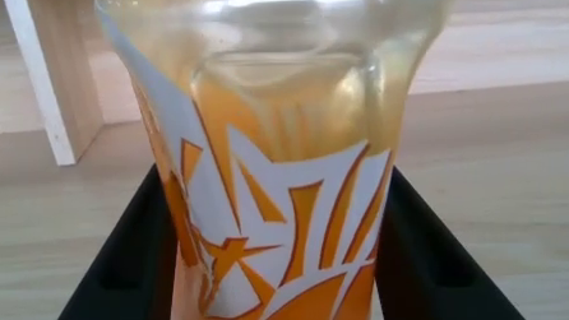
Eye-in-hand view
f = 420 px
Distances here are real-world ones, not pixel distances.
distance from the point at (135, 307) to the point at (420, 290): 0.05 m
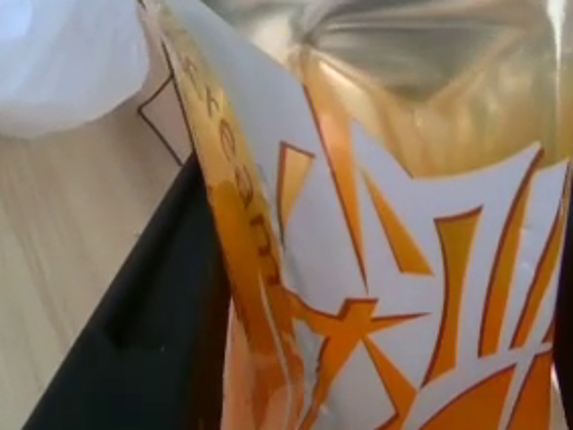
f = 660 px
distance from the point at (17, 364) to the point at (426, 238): 0.24 m
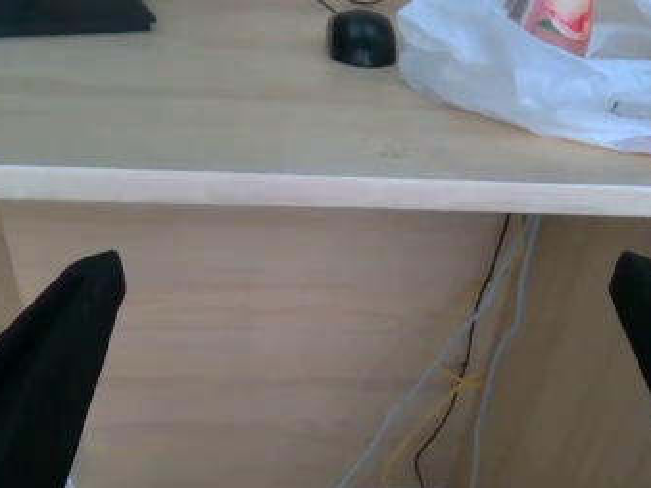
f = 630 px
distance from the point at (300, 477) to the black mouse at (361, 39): 0.95 m
